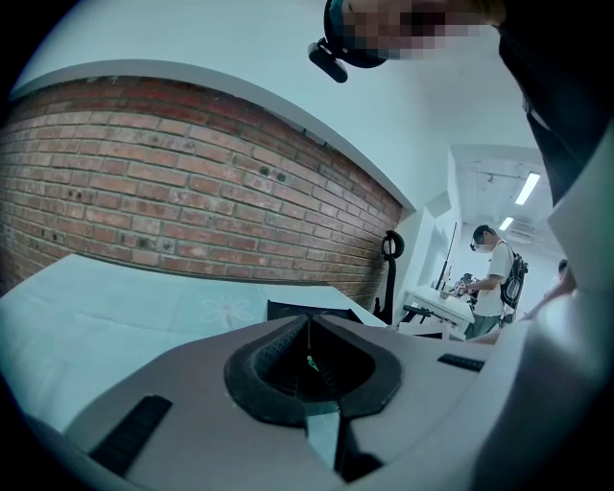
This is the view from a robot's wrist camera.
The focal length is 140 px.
the black box at (297, 310) distance from viewpoint: 33.5 centimetres
nearer to lens (the spot at pixel (243, 273) / the spot at pixel (360, 299)): the spot at pixel (243, 273)
the spot at pixel (372, 241) depth estimate: 96.3 centimetres
the spot at pixel (236, 176) depth value: 45.7 centimetres
lens-to-spot at pixel (364, 220) distance: 86.3 centimetres
dist the spot at pixel (364, 220) to the black box at (297, 310): 71.9 centimetres
